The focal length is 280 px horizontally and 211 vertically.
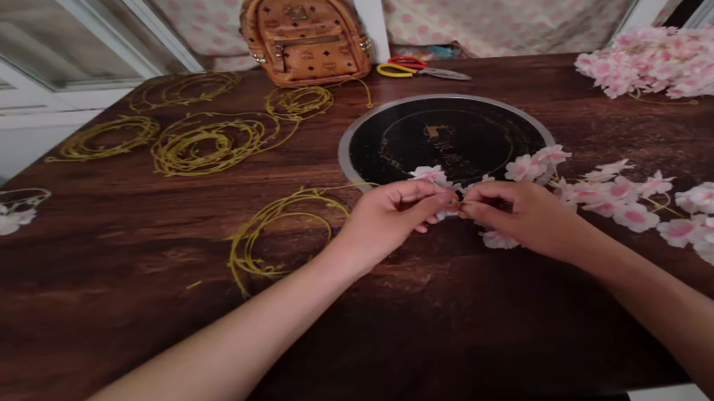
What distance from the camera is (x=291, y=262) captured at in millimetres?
331

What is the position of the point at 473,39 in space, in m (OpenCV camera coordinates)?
(0.292, -0.556, 0.591)

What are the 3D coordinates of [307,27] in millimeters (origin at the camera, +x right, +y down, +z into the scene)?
(-89, -386, 440)

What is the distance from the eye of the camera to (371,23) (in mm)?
481

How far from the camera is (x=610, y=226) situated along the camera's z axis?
26.4 centimetres

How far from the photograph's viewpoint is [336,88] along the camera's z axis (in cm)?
52.8

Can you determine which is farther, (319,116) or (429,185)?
(319,116)

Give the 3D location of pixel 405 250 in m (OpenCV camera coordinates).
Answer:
(0.053, 0.069, 0.308)

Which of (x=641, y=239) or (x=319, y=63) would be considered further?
(x=319, y=63)

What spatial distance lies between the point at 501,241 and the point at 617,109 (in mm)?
389

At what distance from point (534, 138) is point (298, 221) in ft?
1.154

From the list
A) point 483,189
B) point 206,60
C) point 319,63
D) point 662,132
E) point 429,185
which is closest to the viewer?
point 483,189

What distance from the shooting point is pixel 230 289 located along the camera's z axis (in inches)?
13.10

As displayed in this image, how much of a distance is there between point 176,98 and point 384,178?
48.6 centimetres

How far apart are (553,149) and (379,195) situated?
23.1cm

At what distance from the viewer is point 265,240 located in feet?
1.170

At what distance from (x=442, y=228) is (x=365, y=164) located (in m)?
0.158

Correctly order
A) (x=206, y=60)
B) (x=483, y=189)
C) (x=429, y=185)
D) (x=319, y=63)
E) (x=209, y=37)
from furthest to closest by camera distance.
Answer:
1. (x=206, y=60)
2. (x=209, y=37)
3. (x=319, y=63)
4. (x=429, y=185)
5. (x=483, y=189)

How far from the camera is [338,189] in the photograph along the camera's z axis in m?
0.373

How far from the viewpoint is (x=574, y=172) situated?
1.014ft

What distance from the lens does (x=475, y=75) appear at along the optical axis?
1.565 ft

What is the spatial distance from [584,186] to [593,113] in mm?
248

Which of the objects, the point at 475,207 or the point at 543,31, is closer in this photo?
the point at 475,207
